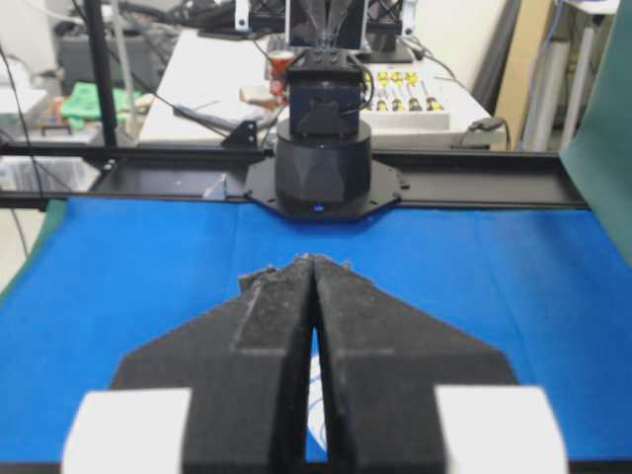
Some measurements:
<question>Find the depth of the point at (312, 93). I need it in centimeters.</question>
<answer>68.1 cm.</answer>
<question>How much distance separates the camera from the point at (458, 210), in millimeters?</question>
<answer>782 mm.</answer>
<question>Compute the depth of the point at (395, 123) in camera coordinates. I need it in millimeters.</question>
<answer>1126 mm.</answer>
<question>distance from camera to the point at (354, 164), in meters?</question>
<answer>0.726 m.</answer>
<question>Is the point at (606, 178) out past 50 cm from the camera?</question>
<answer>Yes.</answer>
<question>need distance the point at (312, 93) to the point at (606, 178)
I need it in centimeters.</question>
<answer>35.6 cm.</answer>
